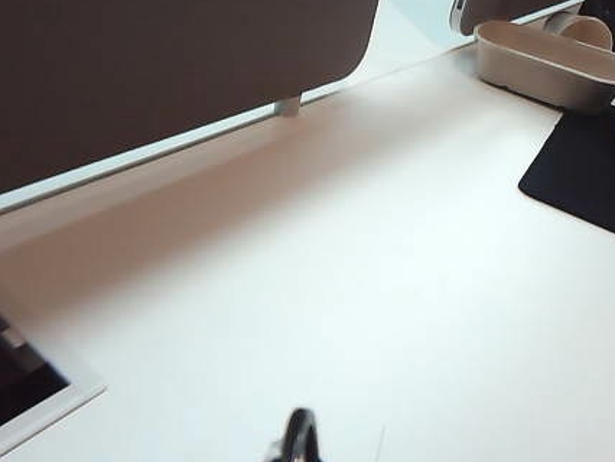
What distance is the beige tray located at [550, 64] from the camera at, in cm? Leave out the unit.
69.8
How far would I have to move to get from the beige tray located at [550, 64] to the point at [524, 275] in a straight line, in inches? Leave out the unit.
12.9
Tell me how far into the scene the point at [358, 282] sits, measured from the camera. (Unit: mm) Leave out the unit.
439
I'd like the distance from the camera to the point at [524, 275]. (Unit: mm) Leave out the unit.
475
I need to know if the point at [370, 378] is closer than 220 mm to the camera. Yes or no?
no
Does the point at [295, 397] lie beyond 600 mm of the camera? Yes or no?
no
